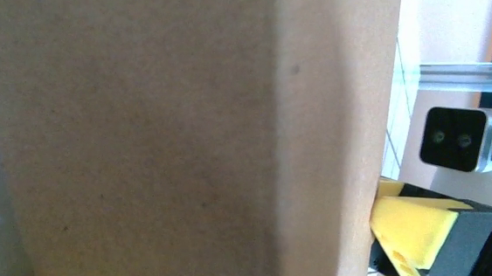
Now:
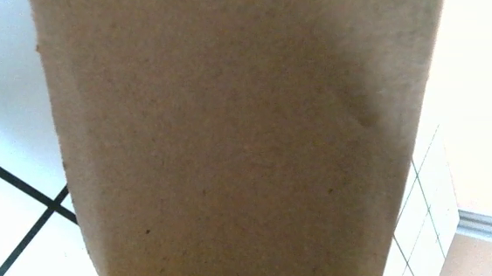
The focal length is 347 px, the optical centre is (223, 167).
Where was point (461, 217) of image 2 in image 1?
[422, 72]
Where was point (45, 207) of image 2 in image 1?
out of view
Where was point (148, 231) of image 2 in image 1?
moved
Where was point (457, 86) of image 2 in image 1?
out of view
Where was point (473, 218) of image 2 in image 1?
[431, 71]
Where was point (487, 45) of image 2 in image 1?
out of view
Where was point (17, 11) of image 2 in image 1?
out of view
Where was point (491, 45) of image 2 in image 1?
out of view
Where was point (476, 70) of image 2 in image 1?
out of view
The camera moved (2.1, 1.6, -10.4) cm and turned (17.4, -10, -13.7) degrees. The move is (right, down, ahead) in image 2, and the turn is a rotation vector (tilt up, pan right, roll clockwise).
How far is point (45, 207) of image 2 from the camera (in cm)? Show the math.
Match in image 1: out of view, so can't triangulate
Estimated depth ≈ 16.7 cm
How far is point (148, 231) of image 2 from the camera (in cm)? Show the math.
Match in image 1: it moved, so can't triangulate
Estimated depth ≈ 5.9 cm
